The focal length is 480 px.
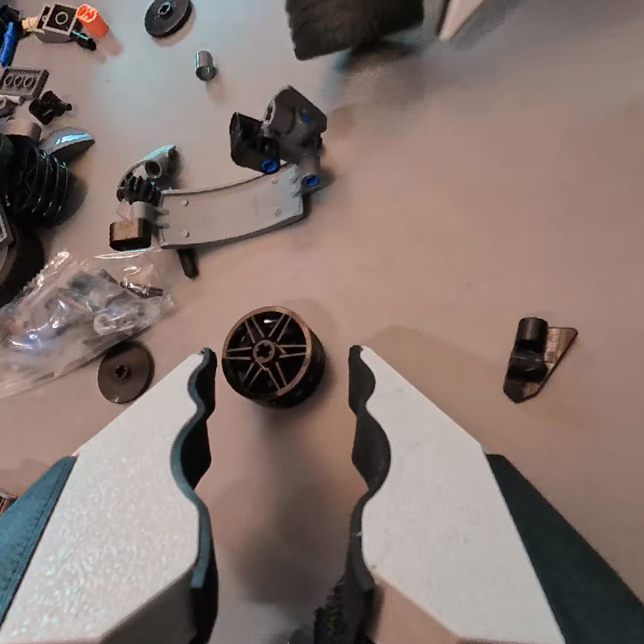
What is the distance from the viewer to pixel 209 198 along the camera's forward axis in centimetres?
19.3

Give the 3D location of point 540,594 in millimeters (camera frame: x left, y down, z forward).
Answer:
(-30, 39, 64)

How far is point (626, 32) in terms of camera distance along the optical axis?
17.1 centimetres

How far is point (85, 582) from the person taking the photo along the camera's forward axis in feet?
0.199

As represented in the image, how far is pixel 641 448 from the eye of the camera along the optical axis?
0.410 feet

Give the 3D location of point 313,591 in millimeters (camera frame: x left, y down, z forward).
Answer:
(3, 81, 131)

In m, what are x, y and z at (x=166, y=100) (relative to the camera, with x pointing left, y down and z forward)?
(0.070, -0.092, 0.226)

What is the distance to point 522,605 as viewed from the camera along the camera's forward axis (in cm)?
6.3

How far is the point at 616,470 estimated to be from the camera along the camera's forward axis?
124 millimetres

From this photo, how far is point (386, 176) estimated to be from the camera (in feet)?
0.585

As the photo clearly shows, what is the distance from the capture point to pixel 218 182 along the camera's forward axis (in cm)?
20.0

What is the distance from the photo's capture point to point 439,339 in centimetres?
15.1
